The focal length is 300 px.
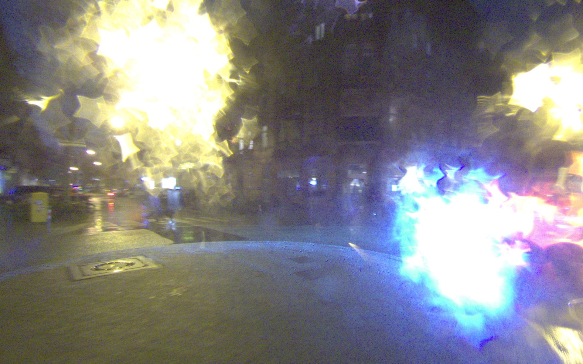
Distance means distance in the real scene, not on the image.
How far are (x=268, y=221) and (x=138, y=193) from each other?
1344 inches

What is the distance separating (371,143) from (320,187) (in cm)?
606

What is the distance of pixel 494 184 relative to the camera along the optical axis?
115 ft

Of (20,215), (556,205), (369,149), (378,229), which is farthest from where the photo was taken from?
(369,149)

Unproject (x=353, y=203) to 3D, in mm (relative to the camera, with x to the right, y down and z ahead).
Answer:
(4692, 1442, 23360)

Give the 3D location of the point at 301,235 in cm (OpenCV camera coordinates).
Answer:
(25, 154, 938)

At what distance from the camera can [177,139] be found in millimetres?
49443

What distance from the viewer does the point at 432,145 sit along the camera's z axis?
25482 millimetres

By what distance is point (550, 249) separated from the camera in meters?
7.71

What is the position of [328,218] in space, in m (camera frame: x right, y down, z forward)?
(1.77, 1.66, 15.09)

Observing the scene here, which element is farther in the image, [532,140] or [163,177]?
[163,177]

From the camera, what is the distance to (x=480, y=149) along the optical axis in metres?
32.6

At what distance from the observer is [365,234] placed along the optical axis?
965cm

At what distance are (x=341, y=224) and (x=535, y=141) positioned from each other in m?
45.9

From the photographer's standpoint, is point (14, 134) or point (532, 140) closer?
point (14, 134)

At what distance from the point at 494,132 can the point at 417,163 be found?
17.7 m

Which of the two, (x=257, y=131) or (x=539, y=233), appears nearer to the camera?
(x=539, y=233)

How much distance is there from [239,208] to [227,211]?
0.95 meters

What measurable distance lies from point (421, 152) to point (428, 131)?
2354 millimetres

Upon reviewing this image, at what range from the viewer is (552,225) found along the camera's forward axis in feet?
23.9

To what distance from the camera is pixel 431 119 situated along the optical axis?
2538 centimetres

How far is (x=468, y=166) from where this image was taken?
29.3 metres

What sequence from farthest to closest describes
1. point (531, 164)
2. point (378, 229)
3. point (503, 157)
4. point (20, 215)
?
1. point (531, 164)
2. point (503, 157)
3. point (20, 215)
4. point (378, 229)
